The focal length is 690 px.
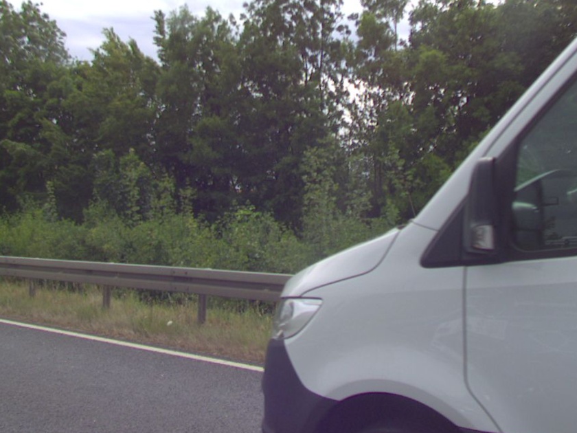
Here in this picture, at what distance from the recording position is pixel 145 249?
12805mm

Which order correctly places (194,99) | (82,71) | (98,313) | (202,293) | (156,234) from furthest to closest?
(82,71) → (194,99) → (156,234) → (98,313) → (202,293)

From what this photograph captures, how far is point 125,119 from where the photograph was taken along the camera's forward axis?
2269 centimetres

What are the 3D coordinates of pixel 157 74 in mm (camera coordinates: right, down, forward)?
(-4960, -5116, 25097)

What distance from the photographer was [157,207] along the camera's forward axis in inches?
507

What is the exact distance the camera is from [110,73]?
26.4 metres

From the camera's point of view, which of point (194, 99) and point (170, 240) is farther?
point (194, 99)

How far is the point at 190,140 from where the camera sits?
886 inches

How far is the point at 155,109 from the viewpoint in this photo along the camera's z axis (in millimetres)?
22984

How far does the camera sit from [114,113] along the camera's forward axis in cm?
2322

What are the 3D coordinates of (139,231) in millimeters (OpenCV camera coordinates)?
(-3168, 310, 14139)

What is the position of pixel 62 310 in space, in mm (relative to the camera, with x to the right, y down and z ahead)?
(-3336, 1327, 9804)

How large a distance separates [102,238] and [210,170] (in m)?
7.64

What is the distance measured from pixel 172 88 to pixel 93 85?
3852 millimetres

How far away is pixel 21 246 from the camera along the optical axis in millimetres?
15037

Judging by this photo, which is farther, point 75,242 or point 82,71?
point 82,71

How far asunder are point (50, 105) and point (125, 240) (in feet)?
49.5

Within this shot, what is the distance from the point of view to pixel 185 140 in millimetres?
24052

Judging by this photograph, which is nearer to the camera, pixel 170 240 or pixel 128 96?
pixel 170 240

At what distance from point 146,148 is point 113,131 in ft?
4.06

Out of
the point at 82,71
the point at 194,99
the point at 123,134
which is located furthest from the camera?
the point at 82,71

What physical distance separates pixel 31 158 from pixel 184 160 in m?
6.34

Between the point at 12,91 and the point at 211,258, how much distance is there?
1918cm
